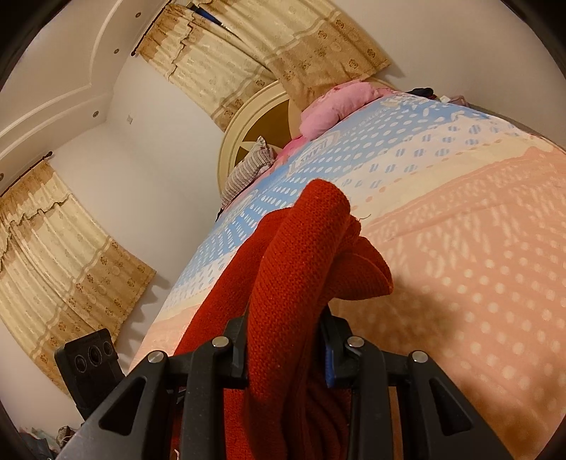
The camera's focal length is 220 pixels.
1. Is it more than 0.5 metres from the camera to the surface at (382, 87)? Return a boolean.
True
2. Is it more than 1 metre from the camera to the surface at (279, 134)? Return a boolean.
True
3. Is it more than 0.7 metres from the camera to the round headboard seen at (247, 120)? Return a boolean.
True
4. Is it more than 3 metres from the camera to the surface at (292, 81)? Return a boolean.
False
